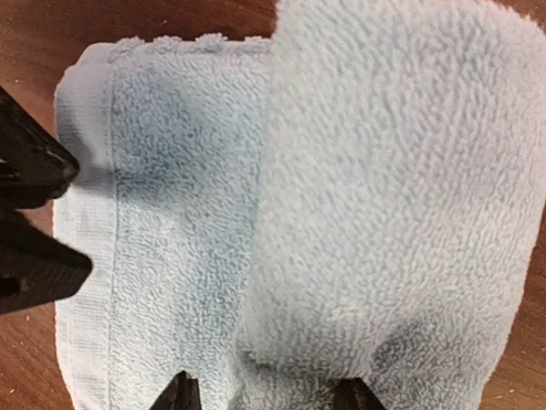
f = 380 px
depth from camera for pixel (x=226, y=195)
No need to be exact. Depth: 103 millimeters.
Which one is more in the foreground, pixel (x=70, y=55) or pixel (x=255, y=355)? That would be pixel (x=255, y=355).
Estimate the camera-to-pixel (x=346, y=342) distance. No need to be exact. Around 85 millimeters.
